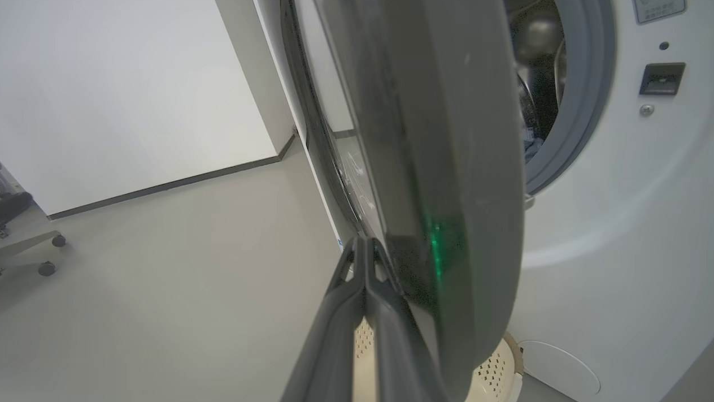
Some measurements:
**Question:** Of the point at (538, 348) and the point at (236, 28), is the latter farther from the camera? (Y/N)
**Answer:** Y

**Question:** How far does the camera sit from the point at (77, 96)? (Unit: centimetres)
**Answer:** 137 cm

**Question:** depth from camera for the point at (220, 16)
(Unit: centimetres)
**Answer:** 126 cm

